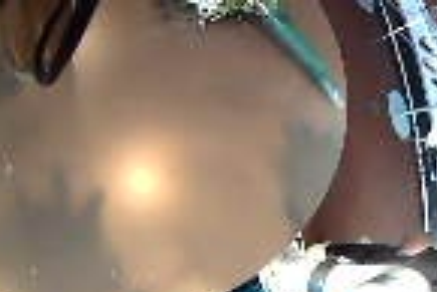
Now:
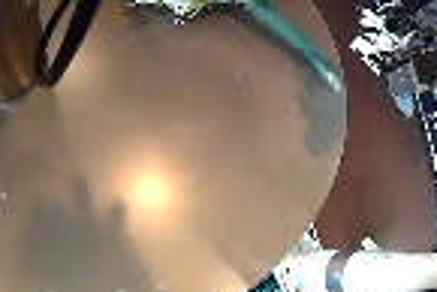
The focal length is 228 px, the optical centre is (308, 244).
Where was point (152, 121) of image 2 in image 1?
[162, 114]
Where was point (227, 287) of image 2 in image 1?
[214, 283]
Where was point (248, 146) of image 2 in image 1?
[250, 150]
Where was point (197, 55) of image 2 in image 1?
[213, 56]
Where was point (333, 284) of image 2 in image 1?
[315, 291]
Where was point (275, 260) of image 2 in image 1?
[262, 263]
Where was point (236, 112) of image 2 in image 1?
[243, 117]
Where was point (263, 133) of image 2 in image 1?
[265, 141]
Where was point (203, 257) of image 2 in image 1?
[195, 251]
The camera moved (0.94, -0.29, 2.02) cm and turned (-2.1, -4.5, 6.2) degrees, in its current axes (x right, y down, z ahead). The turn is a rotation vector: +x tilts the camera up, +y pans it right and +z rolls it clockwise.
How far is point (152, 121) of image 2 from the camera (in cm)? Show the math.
Match in image 1: (162, 114)
Lens distortion: too large to triangulate
Depth: about 24.5 cm
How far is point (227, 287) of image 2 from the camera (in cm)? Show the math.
Match in image 1: (214, 283)
Lens distortion: too large to triangulate
Depth: about 32.8 cm
